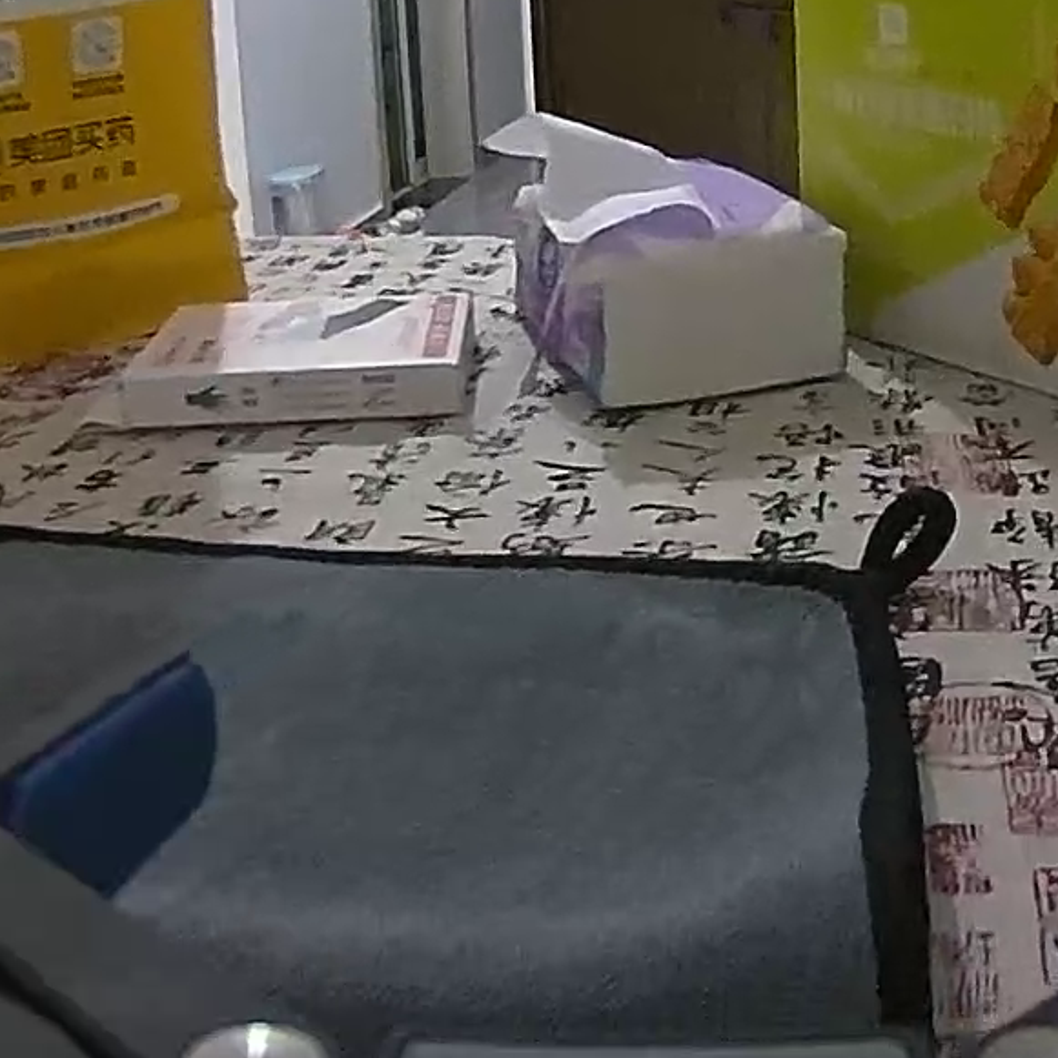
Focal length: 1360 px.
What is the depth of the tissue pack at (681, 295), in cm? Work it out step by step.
Real span: about 9.5 cm
Edges: (661, 154), (696, 398)
Span in the image = sqrt((696 - 661)^2 + (398 - 154)^2) = 246 px
Distance from the camera = focal length * real span / span in the image = 1360 * 9.5 / 246 = 52.5 cm
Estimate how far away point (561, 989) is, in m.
0.195
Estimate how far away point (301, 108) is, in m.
3.115
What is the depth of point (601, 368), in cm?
48.2
